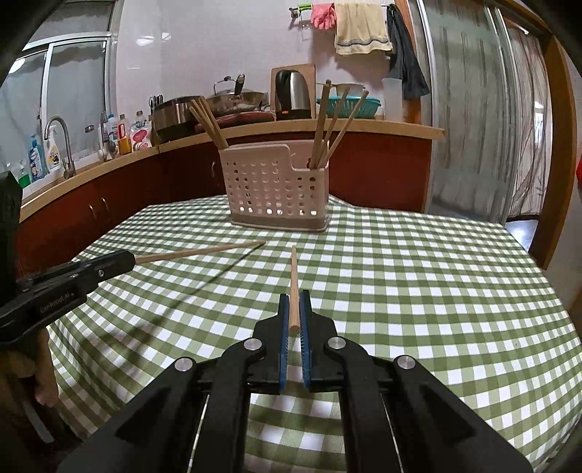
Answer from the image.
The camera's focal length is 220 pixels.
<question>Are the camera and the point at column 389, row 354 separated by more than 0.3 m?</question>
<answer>no</answer>
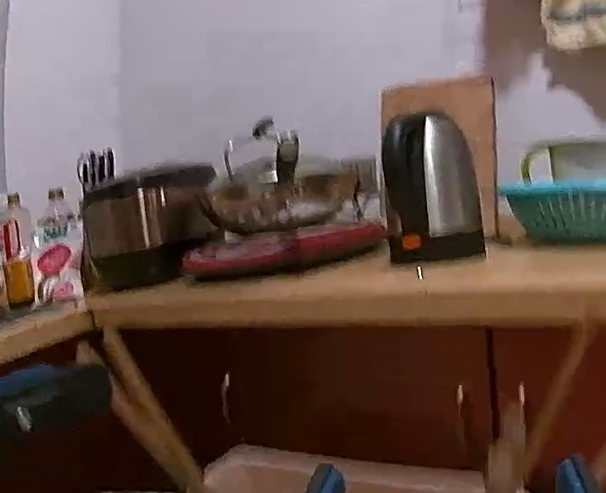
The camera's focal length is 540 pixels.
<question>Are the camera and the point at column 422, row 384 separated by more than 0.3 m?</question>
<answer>yes</answer>
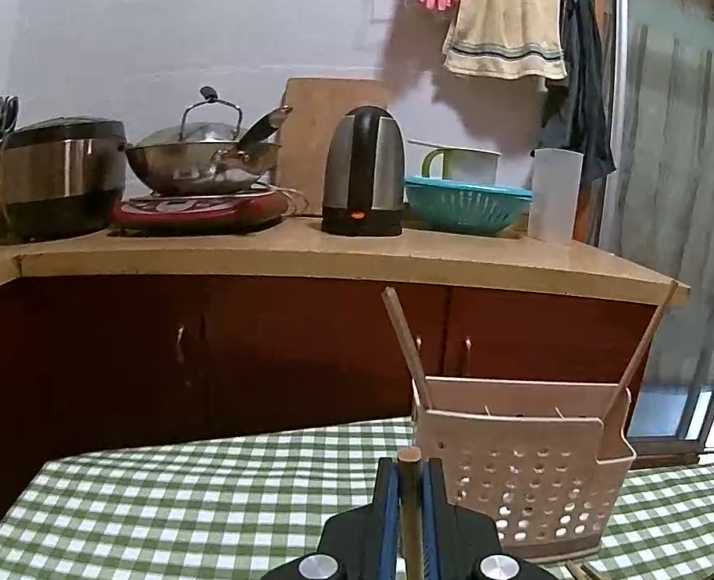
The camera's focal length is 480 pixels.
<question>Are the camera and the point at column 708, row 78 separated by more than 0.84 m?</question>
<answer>yes</answer>
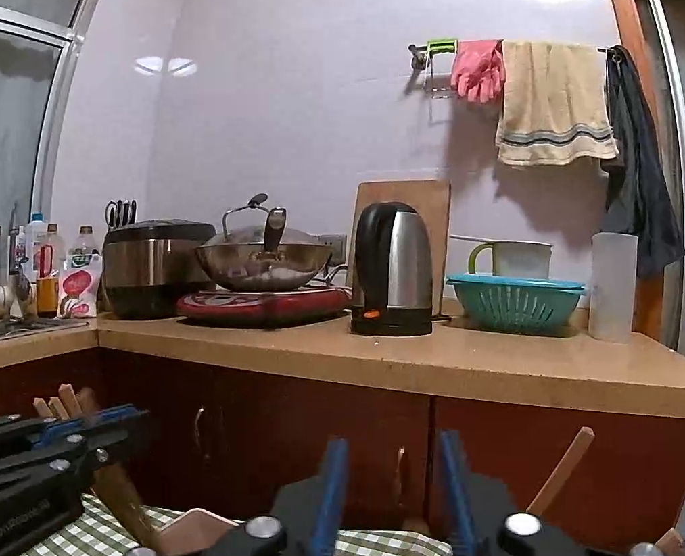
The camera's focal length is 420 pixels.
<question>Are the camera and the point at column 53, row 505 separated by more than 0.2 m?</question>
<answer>no</answer>
